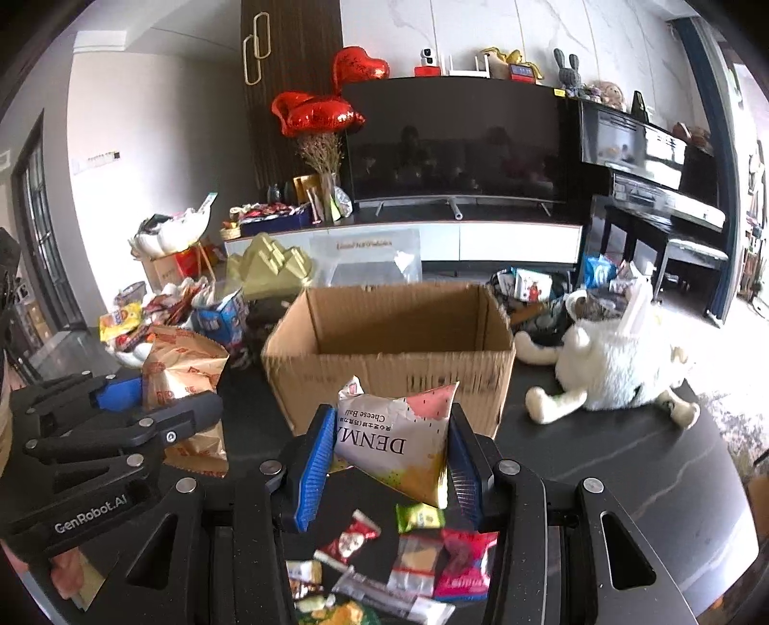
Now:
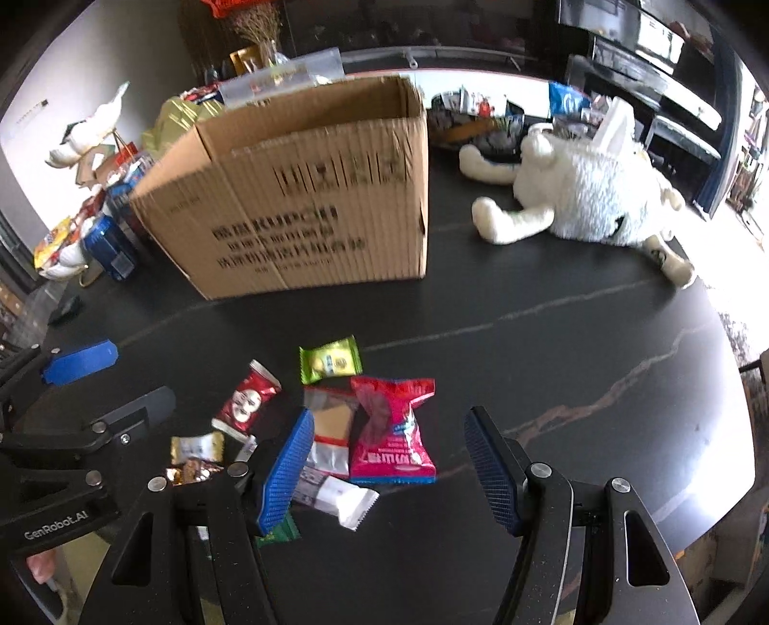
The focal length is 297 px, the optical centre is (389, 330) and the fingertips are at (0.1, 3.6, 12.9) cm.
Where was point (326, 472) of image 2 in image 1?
[415, 594]
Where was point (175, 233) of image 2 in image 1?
[298, 395]
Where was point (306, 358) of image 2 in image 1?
[402, 514]
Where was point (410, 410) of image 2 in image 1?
[486, 551]
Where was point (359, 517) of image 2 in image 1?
[442, 622]
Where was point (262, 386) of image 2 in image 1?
[366, 531]
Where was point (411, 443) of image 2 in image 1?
[484, 572]
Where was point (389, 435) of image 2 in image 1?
[469, 568]
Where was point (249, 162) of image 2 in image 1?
[389, 366]
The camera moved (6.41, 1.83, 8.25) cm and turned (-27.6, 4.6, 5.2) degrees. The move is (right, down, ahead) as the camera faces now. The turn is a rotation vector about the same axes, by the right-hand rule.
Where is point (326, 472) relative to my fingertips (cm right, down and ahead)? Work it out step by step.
In image 1: (415, 594)
Lens distortion: too large to triangulate
Depth ≈ 18.9 cm
Right of the camera ≈ -4.4 cm
Down from the camera ≈ 10.0 cm
From the fingertips = (right, down, depth) − fingertips = (-4.4, 10.0, 18.9) − (0.1, 3.6, 12.9) = (-4.5, 6.4, 6.0) cm
Is that point where the fingertips would close? no
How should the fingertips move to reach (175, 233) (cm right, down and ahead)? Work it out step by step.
In image 1: (298, 395)
Lens distortion: too large to triangulate
Depth ≈ 18.6 cm
Right of the camera ≈ -17.5 cm
Down from the camera ≈ -7.9 cm
From the fingertips = (right, down, depth) − fingertips = (-17.5, -7.9, 18.6) − (0.1, 3.6, 12.9) = (-17.6, -11.5, 5.7) cm
Is that point where the fingertips would close? no
